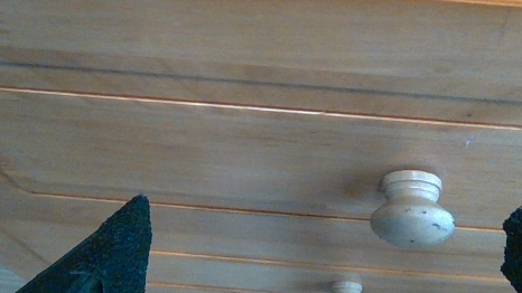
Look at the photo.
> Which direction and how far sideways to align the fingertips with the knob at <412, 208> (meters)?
right 0.027 m
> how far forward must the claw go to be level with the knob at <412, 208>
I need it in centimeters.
1.8 cm
